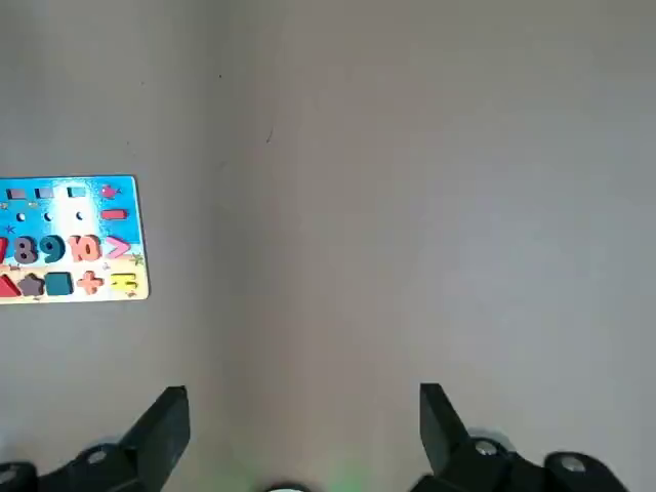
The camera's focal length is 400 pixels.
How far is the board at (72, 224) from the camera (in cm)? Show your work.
True size ≈ 17.9 cm
Endpoints: (71, 177), (75, 301)
Size in pixels = √((75 - 71)² + (301 - 177)²) = 124 px
Distance = focal length · true size / size in pixels = 400 · 17.9 / 124 = 57.7 cm
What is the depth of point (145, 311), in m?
0.583
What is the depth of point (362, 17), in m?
0.508
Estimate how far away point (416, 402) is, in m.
0.618
